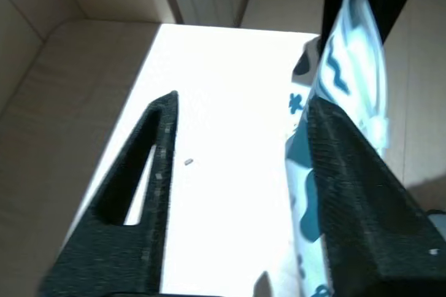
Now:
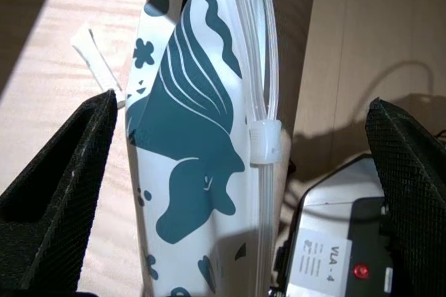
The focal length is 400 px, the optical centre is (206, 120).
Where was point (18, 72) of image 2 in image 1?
[114, 138]
